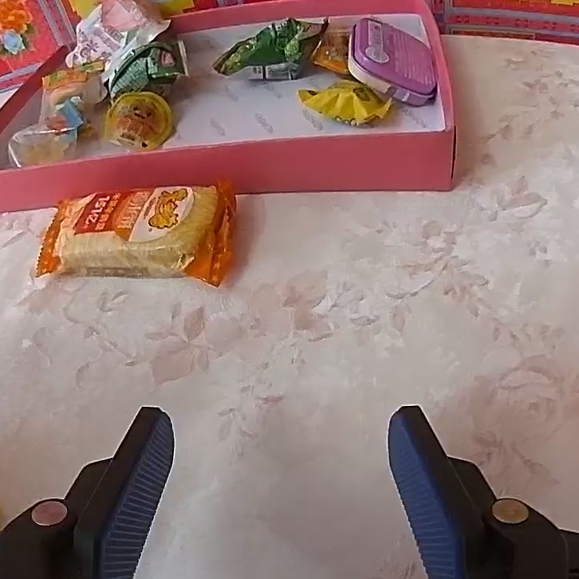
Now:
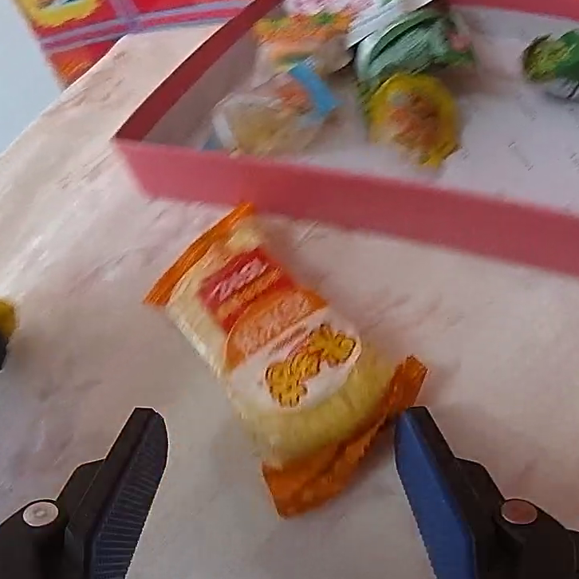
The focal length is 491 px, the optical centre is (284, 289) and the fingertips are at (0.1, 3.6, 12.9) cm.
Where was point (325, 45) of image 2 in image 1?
[86, 83]
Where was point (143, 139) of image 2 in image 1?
out of view
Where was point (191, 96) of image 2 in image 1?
[1, 140]
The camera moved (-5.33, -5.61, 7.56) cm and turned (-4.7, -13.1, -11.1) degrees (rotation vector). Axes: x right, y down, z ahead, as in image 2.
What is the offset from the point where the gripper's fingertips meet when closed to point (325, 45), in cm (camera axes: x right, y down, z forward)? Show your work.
In image 1: (86, 83)
Lens distortion: too large to triangulate
Depth by eye ~ 21.0 cm
Right of the camera ~ 2.0 cm
Down from the camera ~ -11.5 cm
Offset = (right, down, depth) - fingertips = (2.0, -11.5, 21.0) - (0.1, 3.6, 12.9) = (1.9, -15.1, 8.1) cm
Is that point where the fingertips would close? no
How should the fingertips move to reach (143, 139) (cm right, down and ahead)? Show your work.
In image 1: out of view, so can't triangulate
Depth by eye ~ 20.8 cm
Right of the camera ~ -6.4 cm
Down from the camera ~ -6.8 cm
Offset = (right, down, depth) - fingertips = (-6.4, -6.8, 20.8) - (0.1, 3.6, 12.9) = (-6.5, -10.4, 7.9) cm
Is that point where the fingertips would close? no
